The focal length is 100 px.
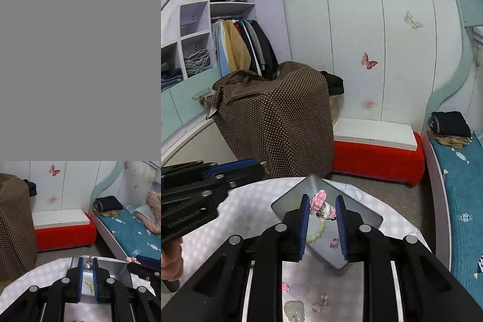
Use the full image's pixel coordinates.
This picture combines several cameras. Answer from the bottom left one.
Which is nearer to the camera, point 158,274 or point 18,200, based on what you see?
point 158,274

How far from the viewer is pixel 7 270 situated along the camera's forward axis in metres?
0.52

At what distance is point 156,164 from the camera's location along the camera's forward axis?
1.00 metres

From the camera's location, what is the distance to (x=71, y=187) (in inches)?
43.18

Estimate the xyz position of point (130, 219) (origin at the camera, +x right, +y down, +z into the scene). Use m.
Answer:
(0.627, -0.269, 1.187)

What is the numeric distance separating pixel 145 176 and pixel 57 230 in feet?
5.17

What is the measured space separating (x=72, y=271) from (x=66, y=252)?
46.16 inches

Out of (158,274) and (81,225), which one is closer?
(158,274)

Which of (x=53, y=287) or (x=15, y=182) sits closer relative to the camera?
(x=53, y=287)

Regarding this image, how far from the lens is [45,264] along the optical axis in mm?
295

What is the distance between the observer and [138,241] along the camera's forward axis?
0.89 m

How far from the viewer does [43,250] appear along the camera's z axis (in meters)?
1.14

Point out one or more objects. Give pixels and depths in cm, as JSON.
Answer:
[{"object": "pearl earring", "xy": [88, 267], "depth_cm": 12.7}]

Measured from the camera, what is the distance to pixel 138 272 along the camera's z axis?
0.392ft

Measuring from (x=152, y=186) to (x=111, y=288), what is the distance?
2.04 m

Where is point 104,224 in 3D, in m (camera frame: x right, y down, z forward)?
(0.255, -0.182, 1.070)

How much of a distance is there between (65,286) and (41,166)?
117.2cm

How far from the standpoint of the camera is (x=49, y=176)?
0.92 m
